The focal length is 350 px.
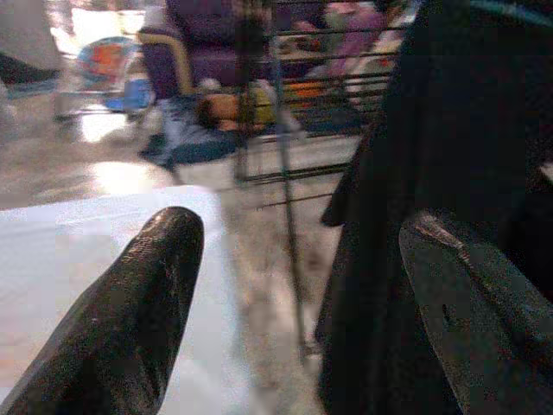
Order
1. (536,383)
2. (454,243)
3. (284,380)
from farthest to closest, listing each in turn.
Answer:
(284,380)
(454,243)
(536,383)

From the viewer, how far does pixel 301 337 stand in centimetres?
80.1

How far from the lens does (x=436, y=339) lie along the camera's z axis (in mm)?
81

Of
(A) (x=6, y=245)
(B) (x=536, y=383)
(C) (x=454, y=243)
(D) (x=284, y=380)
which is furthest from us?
(D) (x=284, y=380)

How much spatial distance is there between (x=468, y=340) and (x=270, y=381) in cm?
82.1

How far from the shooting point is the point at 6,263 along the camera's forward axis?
20.7 centimetres

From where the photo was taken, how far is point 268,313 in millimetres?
921

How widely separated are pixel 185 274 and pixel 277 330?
85.6 cm

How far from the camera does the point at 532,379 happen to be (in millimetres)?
55

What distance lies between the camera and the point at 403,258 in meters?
0.100

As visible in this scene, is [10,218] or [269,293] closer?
[10,218]

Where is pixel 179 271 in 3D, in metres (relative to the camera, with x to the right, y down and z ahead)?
(-0.023, 0.014, 0.078)

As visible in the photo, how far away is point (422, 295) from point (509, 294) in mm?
27

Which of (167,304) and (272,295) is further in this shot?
(272,295)

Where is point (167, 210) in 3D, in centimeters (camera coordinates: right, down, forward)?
(-3.0, 0.1, 9.4)

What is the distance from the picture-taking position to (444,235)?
8.2 centimetres

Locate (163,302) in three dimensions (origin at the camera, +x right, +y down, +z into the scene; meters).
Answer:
(-0.023, 0.019, 0.069)

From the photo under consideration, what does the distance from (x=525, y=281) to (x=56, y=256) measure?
233 millimetres

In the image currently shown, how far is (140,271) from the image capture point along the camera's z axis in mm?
65

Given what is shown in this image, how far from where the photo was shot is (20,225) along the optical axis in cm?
23.1

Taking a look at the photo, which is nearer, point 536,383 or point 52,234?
point 536,383
